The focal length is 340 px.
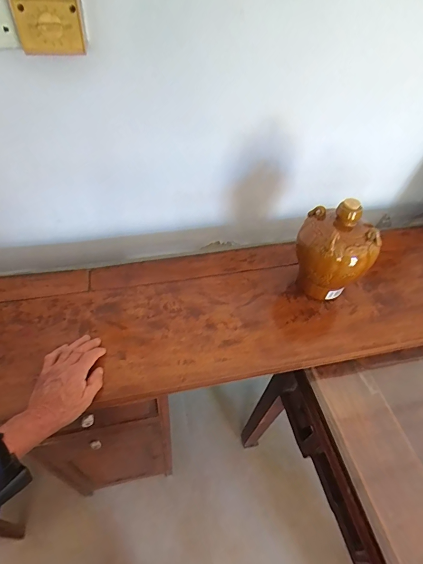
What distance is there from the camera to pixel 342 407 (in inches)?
26.37

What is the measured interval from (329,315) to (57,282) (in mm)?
577

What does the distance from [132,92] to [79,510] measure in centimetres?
135.9

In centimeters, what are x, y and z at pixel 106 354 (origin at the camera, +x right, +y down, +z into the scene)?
(-19.1, 13.2, 61.9)

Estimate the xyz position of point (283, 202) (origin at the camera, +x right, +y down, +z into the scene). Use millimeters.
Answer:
(189, -211, 925)

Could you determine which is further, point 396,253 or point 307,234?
point 396,253

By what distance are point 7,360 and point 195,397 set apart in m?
0.970

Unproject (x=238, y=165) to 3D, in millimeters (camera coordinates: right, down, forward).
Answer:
(65, -280, 835)

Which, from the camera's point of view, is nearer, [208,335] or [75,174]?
[208,335]

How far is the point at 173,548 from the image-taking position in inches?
46.15

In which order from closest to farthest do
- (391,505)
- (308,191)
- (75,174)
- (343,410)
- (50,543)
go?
(391,505) < (343,410) < (75,174) < (308,191) < (50,543)

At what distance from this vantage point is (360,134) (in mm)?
841

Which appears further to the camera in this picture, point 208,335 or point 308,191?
point 308,191

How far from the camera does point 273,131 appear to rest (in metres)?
0.788

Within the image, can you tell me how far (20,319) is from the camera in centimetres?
65.0

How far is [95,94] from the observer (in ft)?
2.189

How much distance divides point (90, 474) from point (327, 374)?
0.758 metres

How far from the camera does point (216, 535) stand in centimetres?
122.2

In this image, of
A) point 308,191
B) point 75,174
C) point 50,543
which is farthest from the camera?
point 50,543

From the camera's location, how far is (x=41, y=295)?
2.313 feet

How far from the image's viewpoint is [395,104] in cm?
80.2

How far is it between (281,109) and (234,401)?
3.727 feet

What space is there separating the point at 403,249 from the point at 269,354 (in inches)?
18.98
